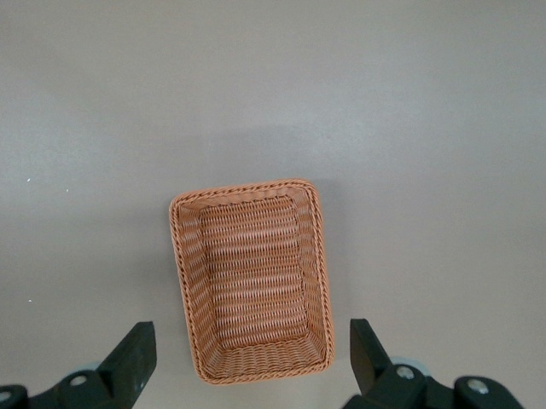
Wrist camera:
The basket less wide than 20 inches?
(A) Yes (B) No
Answer: (A)
